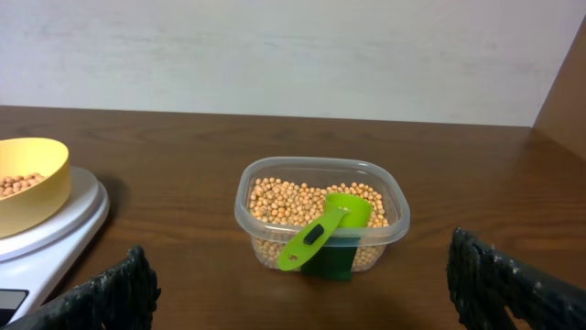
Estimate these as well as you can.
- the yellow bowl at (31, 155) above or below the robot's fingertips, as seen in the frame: above
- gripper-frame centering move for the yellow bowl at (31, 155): 28.3 cm left / 5.4 cm down
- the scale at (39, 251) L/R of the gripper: left
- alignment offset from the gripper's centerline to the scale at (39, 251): 23.0 cm left / 11.4 cm down
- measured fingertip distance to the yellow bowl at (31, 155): 36.4 cm
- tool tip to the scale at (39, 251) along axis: 13.8 cm
